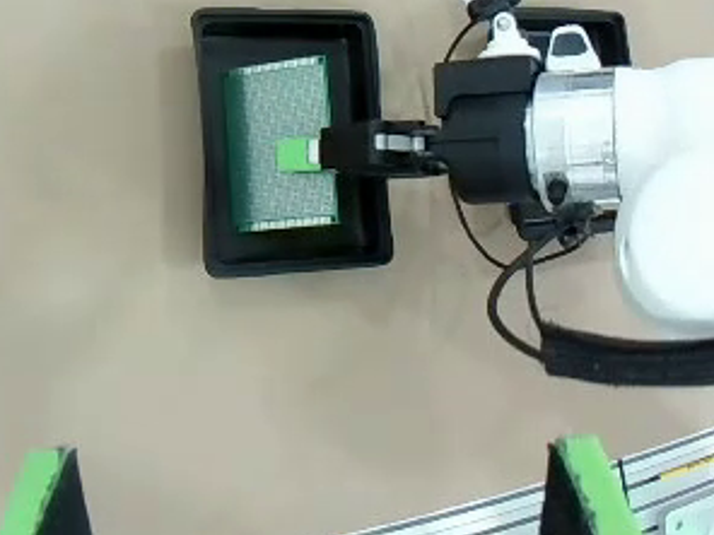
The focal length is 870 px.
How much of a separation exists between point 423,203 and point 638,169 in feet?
0.783

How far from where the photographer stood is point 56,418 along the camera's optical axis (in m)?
0.577

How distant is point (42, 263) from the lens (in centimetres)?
57.4

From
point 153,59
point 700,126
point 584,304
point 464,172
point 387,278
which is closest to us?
point 700,126

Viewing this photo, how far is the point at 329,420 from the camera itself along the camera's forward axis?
2.130 ft

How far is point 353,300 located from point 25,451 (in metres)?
0.266

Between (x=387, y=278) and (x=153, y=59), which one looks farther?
(x=387, y=278)

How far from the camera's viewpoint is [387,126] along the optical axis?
1.701 feet

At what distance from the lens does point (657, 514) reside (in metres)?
0.925

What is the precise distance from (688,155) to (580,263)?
1.004 ft

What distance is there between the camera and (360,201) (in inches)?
25.74

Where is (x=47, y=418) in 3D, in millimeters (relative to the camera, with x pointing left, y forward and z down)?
(214, 575, 108)

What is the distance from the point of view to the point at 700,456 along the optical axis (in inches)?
37.33

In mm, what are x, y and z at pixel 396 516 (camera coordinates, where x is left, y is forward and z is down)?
(-32, 666, 197)

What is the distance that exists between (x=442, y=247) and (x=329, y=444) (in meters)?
0.177

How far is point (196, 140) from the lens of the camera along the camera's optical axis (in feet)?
2.018

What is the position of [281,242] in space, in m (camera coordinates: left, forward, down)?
(0.056, 0.635, -0.018)

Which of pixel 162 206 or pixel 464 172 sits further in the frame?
pixel 162 206

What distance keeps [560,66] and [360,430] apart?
12.24 inches

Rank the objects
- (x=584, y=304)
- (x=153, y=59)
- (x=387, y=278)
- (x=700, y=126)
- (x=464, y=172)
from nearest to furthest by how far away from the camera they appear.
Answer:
1. (x=700, y=126)
2. (x=464, y=172)
3. (x=153, y=59)
4. (x=387, y=278)
5. (x=584, y=304)

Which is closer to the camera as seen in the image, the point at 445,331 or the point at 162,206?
the point at 162,206

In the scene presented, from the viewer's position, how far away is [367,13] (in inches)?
24.79

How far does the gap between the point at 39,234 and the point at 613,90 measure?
387 millimetres
